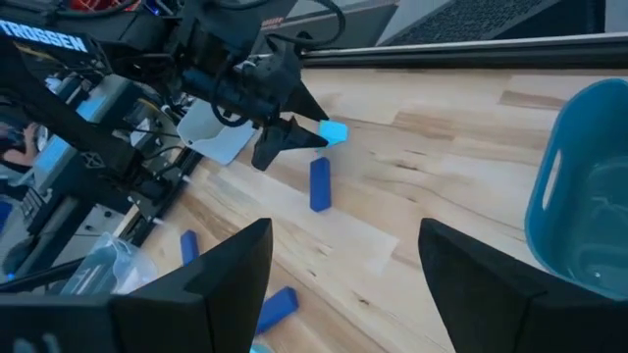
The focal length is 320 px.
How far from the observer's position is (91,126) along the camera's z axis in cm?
55.1

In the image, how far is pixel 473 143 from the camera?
33.3 centimetres

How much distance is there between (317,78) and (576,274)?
0.48 meters

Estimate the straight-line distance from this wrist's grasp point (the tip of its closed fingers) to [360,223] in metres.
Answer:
0.27

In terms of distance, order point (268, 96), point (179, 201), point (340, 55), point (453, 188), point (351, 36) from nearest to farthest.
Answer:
point (453, 188), point (268, 96), point (340, 55), point (179, 201), point (351, 36)

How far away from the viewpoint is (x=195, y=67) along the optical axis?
0.35 meters

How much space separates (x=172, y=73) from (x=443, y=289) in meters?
0.37

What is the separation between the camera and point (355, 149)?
1.433 feet

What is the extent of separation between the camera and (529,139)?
30.0 cm

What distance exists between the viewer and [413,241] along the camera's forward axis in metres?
0.32

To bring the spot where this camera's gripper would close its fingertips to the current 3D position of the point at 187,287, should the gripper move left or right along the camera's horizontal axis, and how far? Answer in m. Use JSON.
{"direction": "left", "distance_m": 0.036}

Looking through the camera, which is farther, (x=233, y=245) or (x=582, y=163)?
(x=582, y=163)

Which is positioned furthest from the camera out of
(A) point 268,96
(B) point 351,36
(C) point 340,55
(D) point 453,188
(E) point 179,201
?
(B) point 351,36

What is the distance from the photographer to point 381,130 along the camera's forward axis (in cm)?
42.4

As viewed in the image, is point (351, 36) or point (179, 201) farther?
point (351, 36)

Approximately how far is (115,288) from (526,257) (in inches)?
28.79

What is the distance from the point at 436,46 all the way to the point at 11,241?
4.608 ft

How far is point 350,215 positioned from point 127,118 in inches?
37.12

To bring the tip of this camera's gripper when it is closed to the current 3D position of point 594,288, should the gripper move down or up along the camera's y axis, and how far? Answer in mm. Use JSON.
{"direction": "down", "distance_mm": 56}

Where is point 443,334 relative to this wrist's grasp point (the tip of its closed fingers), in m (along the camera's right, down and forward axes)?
(0.094, 0.111, 0.153)

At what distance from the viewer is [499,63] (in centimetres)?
35.5

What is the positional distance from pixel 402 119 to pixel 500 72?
0.393 feet

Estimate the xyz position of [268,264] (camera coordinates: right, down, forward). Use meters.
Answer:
(-0.015, 0.027, 0.100)

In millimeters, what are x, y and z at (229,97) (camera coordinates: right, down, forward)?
(-105, -97, 379)

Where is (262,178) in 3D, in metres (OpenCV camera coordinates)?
(-0.092, 0.001, 0.535)

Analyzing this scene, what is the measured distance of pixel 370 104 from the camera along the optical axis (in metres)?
0.47

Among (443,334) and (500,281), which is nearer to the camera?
(500,281)
